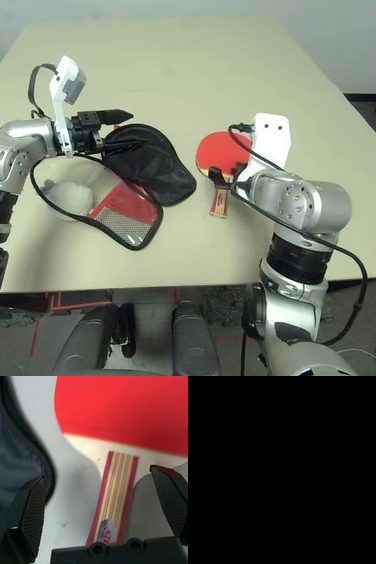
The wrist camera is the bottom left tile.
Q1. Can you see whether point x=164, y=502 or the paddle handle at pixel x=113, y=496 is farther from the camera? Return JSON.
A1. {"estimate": "paddle handle at pixel x=113, y=496"}

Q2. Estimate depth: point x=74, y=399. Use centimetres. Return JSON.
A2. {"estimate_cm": 17.9}

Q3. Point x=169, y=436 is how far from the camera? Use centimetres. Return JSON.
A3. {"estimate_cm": 16.7}

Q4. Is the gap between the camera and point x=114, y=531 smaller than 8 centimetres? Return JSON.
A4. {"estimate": false}

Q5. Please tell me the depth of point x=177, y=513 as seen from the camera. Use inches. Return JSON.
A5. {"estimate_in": 3.9}

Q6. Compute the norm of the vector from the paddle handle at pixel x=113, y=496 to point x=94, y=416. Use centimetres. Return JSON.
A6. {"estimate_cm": 7.7}

